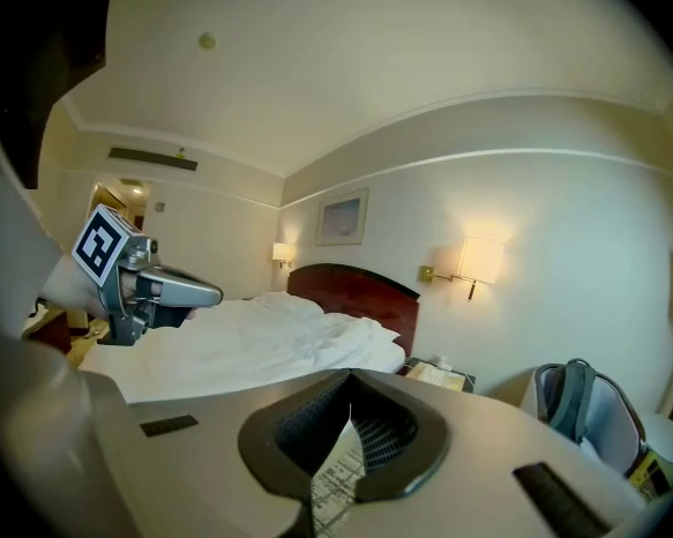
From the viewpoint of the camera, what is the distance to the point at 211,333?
3.460 feet

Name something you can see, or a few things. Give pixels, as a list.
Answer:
- backpack (574, 402)

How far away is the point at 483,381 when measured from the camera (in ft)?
2.819

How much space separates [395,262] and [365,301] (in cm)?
47.9

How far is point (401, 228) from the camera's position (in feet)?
4.875

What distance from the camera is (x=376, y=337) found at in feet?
3.928

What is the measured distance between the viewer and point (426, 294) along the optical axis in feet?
4.155

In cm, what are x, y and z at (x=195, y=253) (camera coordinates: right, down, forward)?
(-216.8, -26.4, 231.4)

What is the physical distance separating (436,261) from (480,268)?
404mm

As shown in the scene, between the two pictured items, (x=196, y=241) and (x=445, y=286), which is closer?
(x=445, y=286)

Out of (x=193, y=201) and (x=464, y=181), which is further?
(x=193, y=201)

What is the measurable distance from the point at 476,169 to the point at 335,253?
1.615m

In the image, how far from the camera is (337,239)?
2053mm

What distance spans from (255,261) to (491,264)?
3.255m

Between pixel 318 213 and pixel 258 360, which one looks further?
pixel 318 213

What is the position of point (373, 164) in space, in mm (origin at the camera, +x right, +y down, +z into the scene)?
(398, -1173, 1780)

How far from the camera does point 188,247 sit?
2237 mm

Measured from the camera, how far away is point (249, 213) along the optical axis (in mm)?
2903
